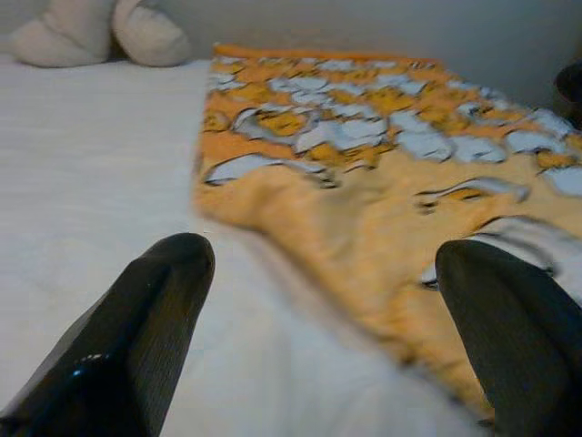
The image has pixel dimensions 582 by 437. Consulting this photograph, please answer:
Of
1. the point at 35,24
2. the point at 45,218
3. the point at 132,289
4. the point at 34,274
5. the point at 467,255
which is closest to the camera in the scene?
the point at 132,289

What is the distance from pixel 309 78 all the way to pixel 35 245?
802mm

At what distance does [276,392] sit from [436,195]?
342mm

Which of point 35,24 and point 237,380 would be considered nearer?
point 237,380

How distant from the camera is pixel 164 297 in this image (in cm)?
6.9

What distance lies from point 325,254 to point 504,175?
1.243 feet

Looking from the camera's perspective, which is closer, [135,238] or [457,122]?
[135,238]

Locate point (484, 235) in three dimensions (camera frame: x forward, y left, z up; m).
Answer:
(0.391, -0.200, -0.017)

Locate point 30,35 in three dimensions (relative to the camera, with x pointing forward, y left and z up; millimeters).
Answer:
(975, 703, 488)

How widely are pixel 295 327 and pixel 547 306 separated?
10.96 inches

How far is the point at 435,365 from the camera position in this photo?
285mm

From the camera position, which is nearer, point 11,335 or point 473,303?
point 473,303

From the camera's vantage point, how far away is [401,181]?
0.538 m

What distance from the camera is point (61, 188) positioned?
19.71 inches

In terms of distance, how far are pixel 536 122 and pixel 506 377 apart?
88.7 cm

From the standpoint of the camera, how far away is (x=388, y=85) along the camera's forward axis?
0.999 m

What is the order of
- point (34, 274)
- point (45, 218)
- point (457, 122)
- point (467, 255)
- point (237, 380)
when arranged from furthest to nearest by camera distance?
point (457, 122) → point (45, 218) → point (34, 274) → point (237, 380) → point (467, 255)

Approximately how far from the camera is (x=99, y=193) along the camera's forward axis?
0.495m

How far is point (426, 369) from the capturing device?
29.3 centimetres

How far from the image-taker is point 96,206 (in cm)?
47.0

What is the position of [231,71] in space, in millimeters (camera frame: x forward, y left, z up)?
(1035, 179, 415)

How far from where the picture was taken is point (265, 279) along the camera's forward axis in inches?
14.75

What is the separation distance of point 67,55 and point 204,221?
87.7cm
